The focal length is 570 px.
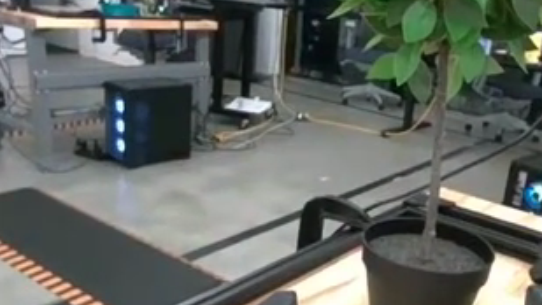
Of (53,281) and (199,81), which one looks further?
(199,81)

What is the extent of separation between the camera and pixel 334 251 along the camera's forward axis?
27.46 inches

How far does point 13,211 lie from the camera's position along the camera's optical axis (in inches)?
120.45

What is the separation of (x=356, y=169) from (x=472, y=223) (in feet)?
11.102

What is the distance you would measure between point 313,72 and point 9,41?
3206 mm

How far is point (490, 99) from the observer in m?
5.139

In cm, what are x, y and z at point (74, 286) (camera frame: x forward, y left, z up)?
(235.3, 77.1, -54.0)

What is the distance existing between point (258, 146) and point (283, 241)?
1.768 meters

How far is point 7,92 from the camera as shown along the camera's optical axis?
161.49 inches

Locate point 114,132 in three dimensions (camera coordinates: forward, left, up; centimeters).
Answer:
(384.5, 97.2, 11.6)

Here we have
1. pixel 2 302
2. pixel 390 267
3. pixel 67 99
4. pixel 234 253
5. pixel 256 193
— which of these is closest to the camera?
pixel 390 267

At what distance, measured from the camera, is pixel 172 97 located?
12.836ft

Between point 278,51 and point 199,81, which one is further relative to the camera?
point 278,51

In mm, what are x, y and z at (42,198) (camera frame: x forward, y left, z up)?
(3243, 1202, -260)

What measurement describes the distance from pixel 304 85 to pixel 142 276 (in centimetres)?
425.9

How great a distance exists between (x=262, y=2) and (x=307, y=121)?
114.9 cm

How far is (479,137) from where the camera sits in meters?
4.985

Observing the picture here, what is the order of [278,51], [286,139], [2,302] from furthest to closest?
[278,51]
[286,139]
[2,302]

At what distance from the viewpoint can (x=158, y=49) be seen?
14.886 ft

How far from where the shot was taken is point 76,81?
3815mm

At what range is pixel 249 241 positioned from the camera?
9.419 ft

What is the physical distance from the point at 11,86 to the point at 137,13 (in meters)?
0.986

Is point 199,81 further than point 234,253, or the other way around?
point 199,81
